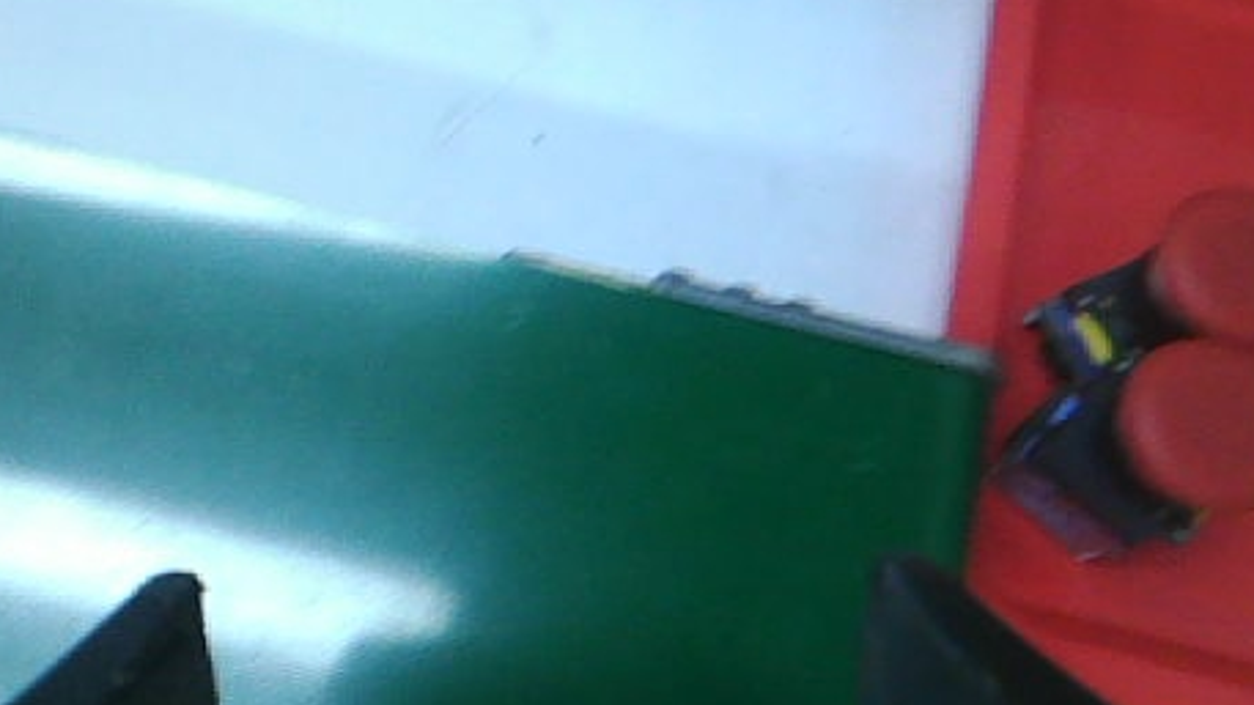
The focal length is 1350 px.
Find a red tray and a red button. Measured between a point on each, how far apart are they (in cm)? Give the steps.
Red tray: at (1208, 23), depth ~ 40.2 cm
Red button: at (1208, 429), depth ~ 28.8 cm
Offset in the image plane ~ 12.3 cm
Depth offset = 40.2 - 28.8 = 11.4 cm
Straight-line distance = sqrt(offset in the image plane**2 + depth offset**2) = sqrt(12.3**2 + 11.4**2) = 16.8 cm
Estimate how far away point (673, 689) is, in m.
0.275
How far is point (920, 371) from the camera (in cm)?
29.6
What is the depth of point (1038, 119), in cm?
38.8
